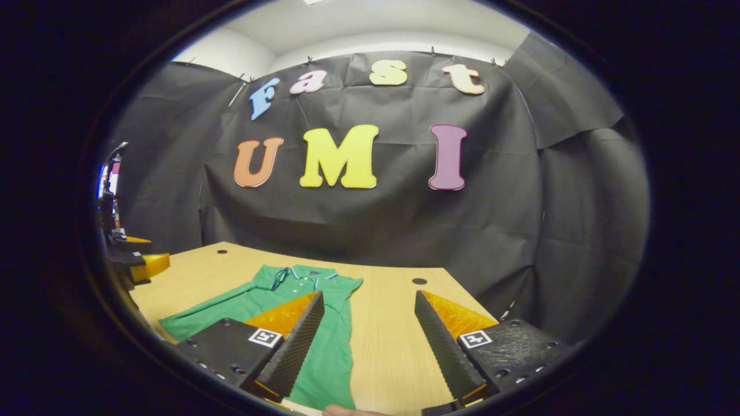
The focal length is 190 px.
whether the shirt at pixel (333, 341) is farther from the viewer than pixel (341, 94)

No.

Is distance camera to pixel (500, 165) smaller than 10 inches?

No.

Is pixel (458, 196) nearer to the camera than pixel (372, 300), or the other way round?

Pixel (372, 300).

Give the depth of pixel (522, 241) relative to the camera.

21.7 inches.

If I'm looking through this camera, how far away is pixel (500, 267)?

22.8 inches.

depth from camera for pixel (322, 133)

29.9 inches.

